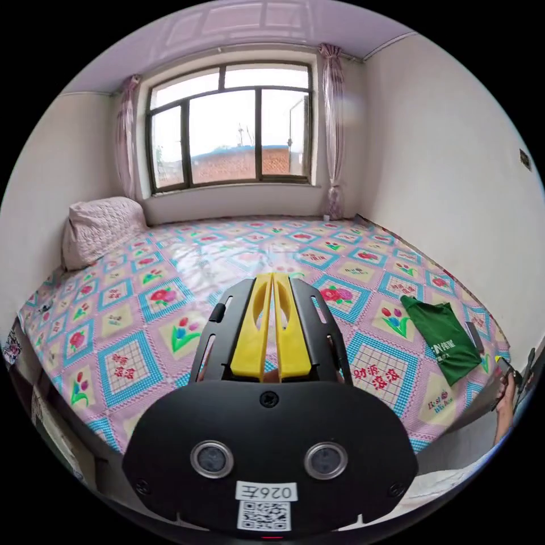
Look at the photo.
camera distance: pixel x=249, y=188 less than pixel x=298, y=402? (Y/N) N
Which of these is closer to the viewer: pixel x=348, y=401 or pixel x=263, y=135? pixel x=348, y=401
Along the viewing direction, how far away is pixel x=273, y=187? Round it. Spell it out. one hundred eighty-three centimetres
How far into the scene is pixel x=248, y=154, counting from the camera? Round it. Spell it out. one hundred seventy-five centimetres
Not the pixel distance, the real one: how far is pixel x=248, y=154 from pixel x=263, y=135? Round it. Spell it out. thirty-three centimetres
Find the real distance, not the image one, between pixel x=298, y=402 and pixel x=242, y=168. Round it. Spell it out. two hundred forty-one centimetres
